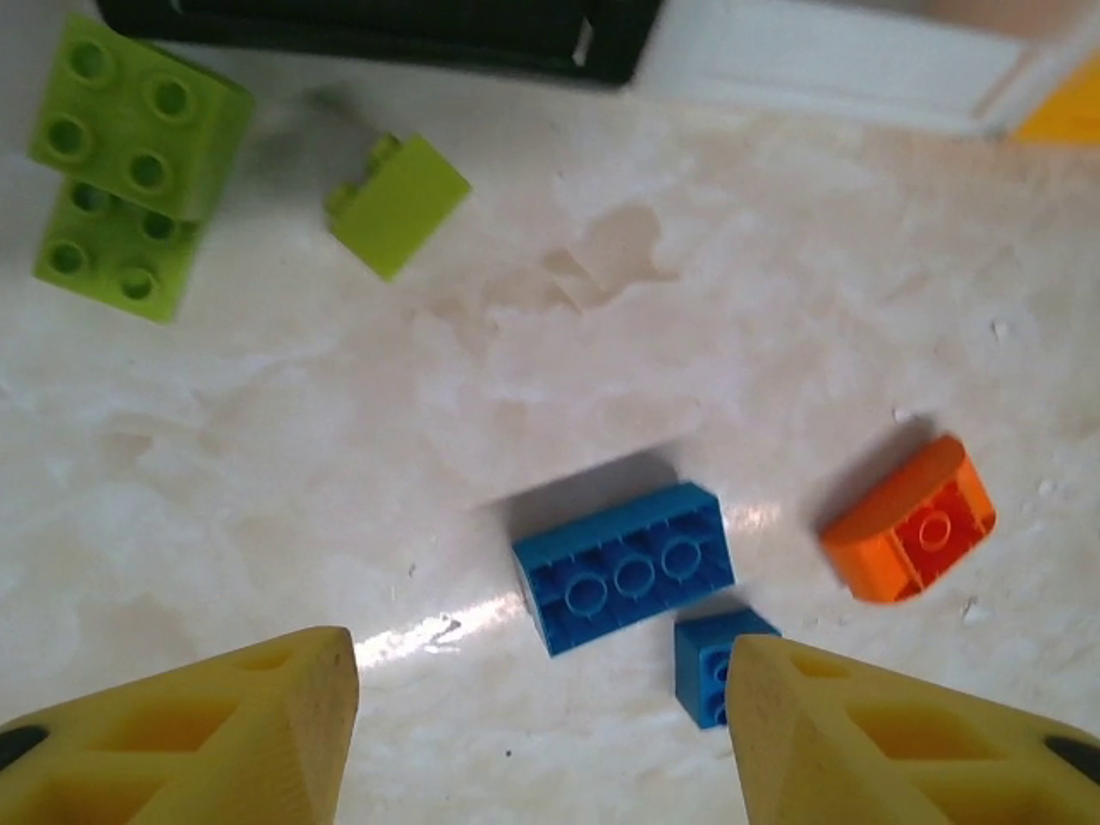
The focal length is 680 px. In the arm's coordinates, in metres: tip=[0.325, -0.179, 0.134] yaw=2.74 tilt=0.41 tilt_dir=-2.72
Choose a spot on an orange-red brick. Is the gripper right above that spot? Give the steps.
Orange-red brick: at (908, 542)
Spot straight below the gripper: (432, 469)
Error right in the picture ≈ 0.163 m
Error up in the picture ≈ -0.031 m
Picture right, in the arm's axes = (cos(yaw), sin(yaw)) = (cos(2.74), sin(2.74)) = (-0.920, 0.391)
Picture up, in the arm's axes = (-sin(yaw), cos(yaw)) = (-0.391, -0.920)
Move = error right × picture right + error up × picture up = 0.163 × (-0.920, 0.391) + (-0.031) × (-0.391, -0.920) = (-0.138, 0.092) m
Target = tip + move = (0.325, -0.179) + (-0.138, 0.092) = (0.187, -0.087) m
Distance to move = √((-0.138)² + 0.092²) = 0.166 m
Lined up (within 0.02 m)? 0.166 ≥ 0.02, so no
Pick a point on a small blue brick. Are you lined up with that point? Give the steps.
Small blue brick: at (714, 662)
Spot straight below the gripper: (432, 469)
Error right in the picture ≈ 0.089 m
Error up in the picture ≈ -0.066 m
Picture right, in the arm's axes = (cos(yaw), sin(yaw)) = (cos(2.74), sin(2.74)) = (-0.920, 0.391)
Picture up, in the arm's axes = (-sin(yaw), cos(yaw)) = (-0.391, -0.920)
Move = error right × picture right + error up × picture up = 0.089 × (-0.920, 0.391) + (-0.066) × (-0.391, -0.920) = (-0.056, 0.096) m
Target = tip + move = (0.325, -0.179) + (-0.056, 0.096) = (0.269, -0.083) m
Distance to move = √((-0.056)² + 0.096²) = 0.111 m
Lined up (within 0.02 m)? 0.111 ≥ 0.02, so no
